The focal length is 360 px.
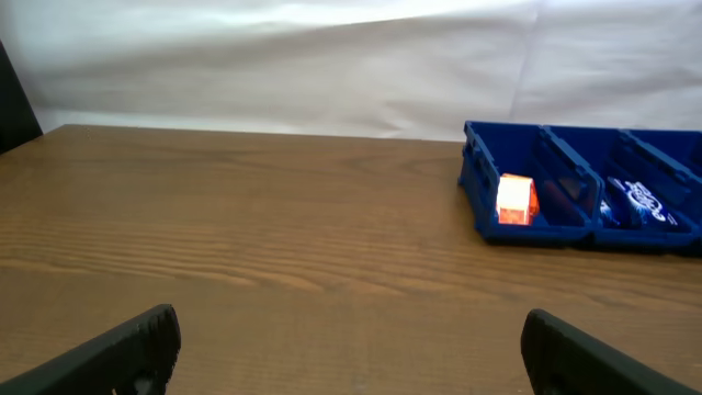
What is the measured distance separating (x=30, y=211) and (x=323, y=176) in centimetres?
36.2

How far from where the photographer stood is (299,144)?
1.956 ft

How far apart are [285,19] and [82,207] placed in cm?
37.7

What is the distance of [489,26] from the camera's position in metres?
0.500

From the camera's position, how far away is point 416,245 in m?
0.378

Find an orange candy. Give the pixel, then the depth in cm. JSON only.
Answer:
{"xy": [514, 199], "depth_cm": 37.3}

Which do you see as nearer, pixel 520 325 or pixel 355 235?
pixel 520 325

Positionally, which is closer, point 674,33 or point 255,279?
point 255,279

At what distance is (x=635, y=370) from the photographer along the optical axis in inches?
2.52

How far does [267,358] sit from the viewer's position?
266 mm

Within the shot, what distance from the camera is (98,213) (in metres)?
0.423

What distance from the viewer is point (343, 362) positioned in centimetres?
26.4

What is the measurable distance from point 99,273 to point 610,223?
1.726ft

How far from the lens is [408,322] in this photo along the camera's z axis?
0.970ft

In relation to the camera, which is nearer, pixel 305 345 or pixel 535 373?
pixel 535 373

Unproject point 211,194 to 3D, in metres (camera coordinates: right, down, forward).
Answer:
(-0.171, -0.005, 0.459)

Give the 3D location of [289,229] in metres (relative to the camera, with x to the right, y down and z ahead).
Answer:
(-0.061, 0.035, 0.399)

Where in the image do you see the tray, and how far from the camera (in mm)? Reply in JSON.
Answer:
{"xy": [473, 187], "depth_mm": 424}

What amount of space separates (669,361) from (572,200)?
0.519 feet
